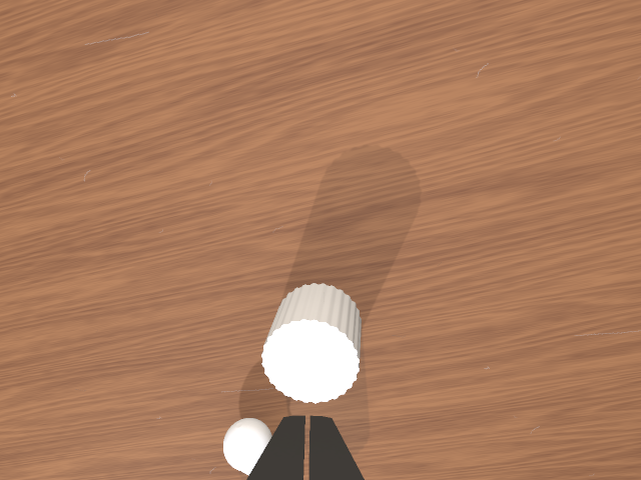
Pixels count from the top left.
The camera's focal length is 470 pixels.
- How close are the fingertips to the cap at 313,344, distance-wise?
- about 7.9 cm
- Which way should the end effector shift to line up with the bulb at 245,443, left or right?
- left
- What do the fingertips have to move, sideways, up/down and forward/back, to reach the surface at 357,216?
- right 1.9 cm, up 2.6 cm, forward 10.1 cm
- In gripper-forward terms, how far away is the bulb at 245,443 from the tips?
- about 9.9 cm
